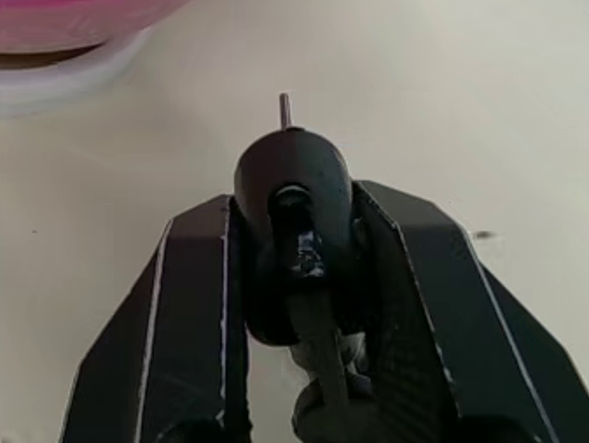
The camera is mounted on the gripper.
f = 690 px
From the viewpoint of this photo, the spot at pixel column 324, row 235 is 8.6 centimetres away.
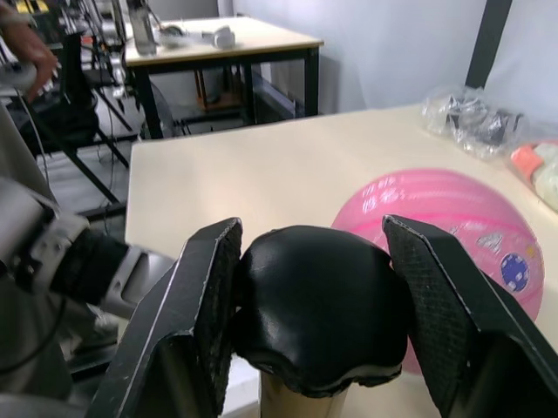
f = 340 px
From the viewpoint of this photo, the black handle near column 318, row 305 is 7.2 centimetres away.
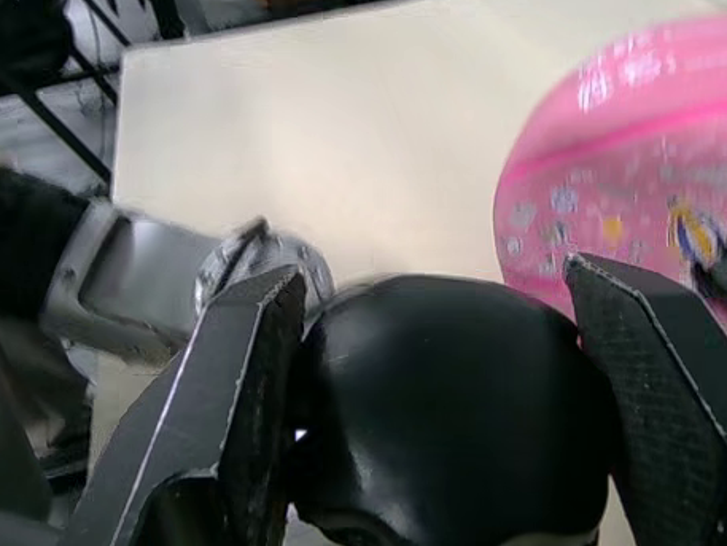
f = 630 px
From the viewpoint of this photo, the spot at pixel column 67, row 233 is 25.5 centimetres away.
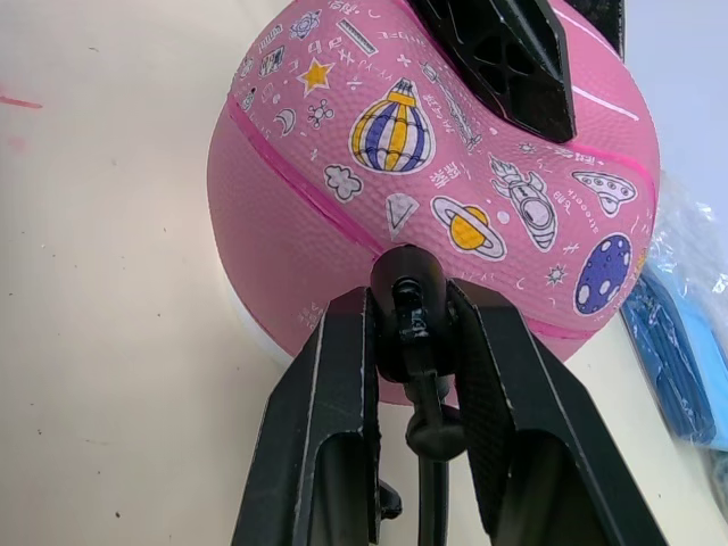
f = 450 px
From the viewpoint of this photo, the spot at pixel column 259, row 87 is 12.3 centimetres away.
